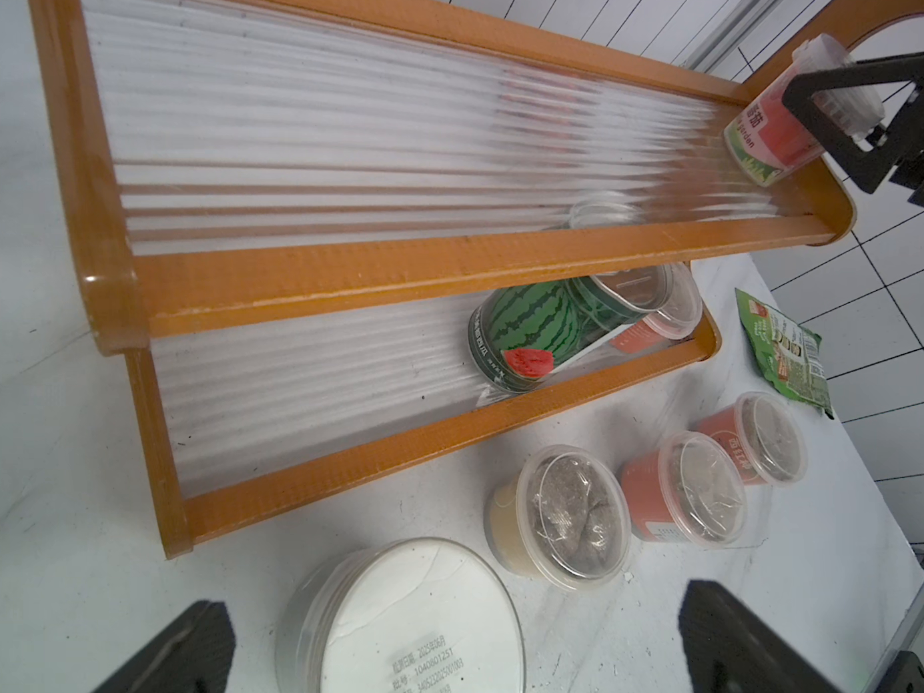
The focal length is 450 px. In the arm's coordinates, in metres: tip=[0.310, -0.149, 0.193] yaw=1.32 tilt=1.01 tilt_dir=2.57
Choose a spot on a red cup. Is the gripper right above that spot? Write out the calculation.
Red cup: pixel (772, 133)
Where the gripper would land: (324, 608)
Gap right in the picture ≈ 0.231 m
Gap up in the picture ≈ 0.248 m
Picture right, in the arm's axes = (cos(yaw), sin(yaw)) = (cos(1.32), sin(1.32)) = (0.248, 0.969)
Picture up, in the arm's axes = (-sin(yaw), cos(yaw)) = (-0.969, 0.248)
Move = gap right × picture right + gap up × picture up = 0.231 × (0.248, 0.969) + 0.248 × (-0.969, 0.248) = (-0.183, 0.285) m
Goal = tip + move = (0.310, -0.149) + (-0.183, 0.285) = (0.127, 0.136) m
Length of the move = √((-0.183)² + 0.285²) = 0.339 m
Lined up (within 0.02 m)? 0.339 ≥ 0.02, so no
